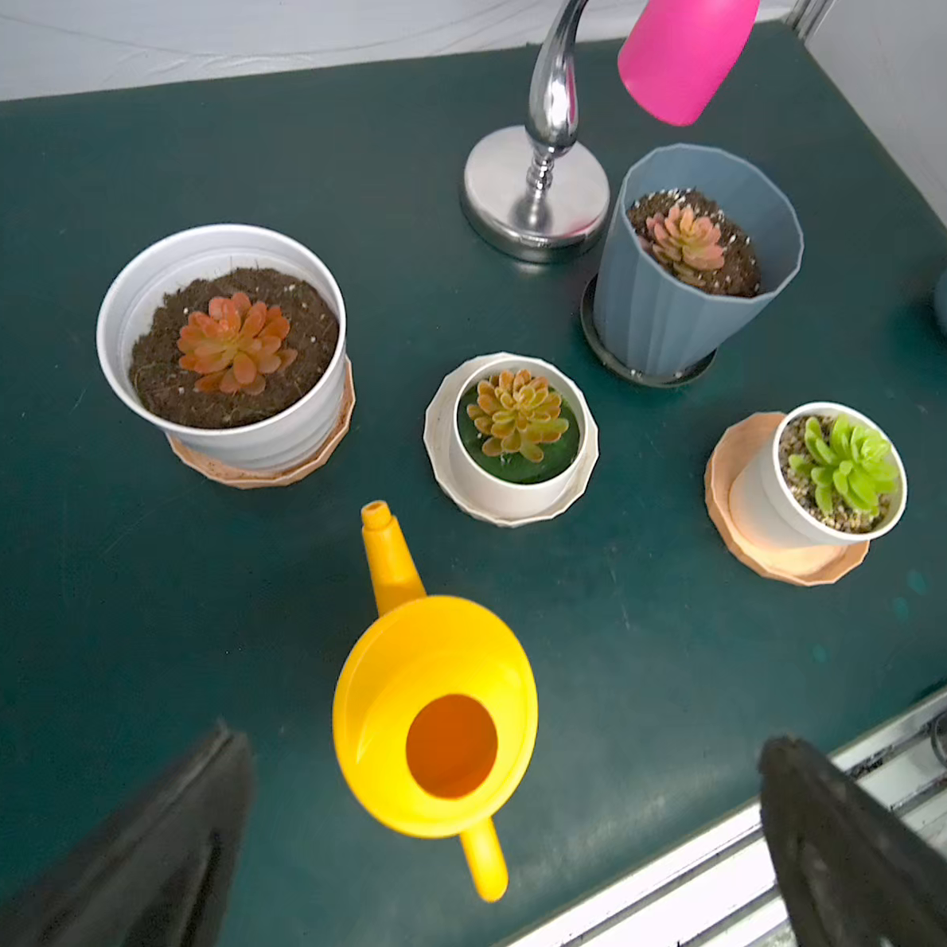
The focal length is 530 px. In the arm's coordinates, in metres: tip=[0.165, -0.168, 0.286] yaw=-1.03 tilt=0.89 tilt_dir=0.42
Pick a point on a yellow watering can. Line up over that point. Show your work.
Yellow watering can: at (436, 711)
Where the gripper would land: (452, 733)
Gap right in the picture ≈ -0.007 m
Gap up in the picture ≈ 0.009 m
Picture right, in the arm's axes = (cos(yaw), sin(yaw)) = (cos(-1.03), sin(-1.03)) = (0.515, -0.857)
Picture up, in the arm's axes = (-sin(yaw), cos(yaw)) = (0.857, 0.515)
Move = gap right * picture right + gap up * picture up = -0.007 * (0.515, -0.857) + 0.009 * (0.857, 0.515) = (0.004, 0.011) m
New position = tip + move = (0.165, -0.168) + (0.004, 0.011) = (0.169, -0.157) m
Length of the move = sqrt(0.004^2 + 0.011^2) = 0.012 m
Lined up to begin with (within 0.02 m)? 0.012 < 0.02, so yes
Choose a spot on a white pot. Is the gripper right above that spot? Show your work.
White pot: at (277, 442)
Where the gripper would land: (452, 733)
Gap right in the picture ≈ -0.104 m
Gap up in the picture ≈ 0.142 m
Picture right, in the arm's axes = (cos(yaw), sin(yaw)) = (cos(-1.03), sin(-1.03)) = (0.515, -0.857)
Picture up, in the arm's axes = (-sin(yaw), cos(yaw)) = (0.857, 0.515)
Move = gap right * picture right + gap up * picture up = -0.104 * (0.515, -0.857) + 0.142 * (0.857, 0.515) = (0.068, 0.162) m
New position = tip + move = (0.165, -0.168) + (0.068, 0.162) = (0.233, -0.006) m
Length of the move = sqrt(0.068^2 + 0.162^2) = 0.176 m
Lined up (within 0.02 m)? 0.176 >= 0.02, so no
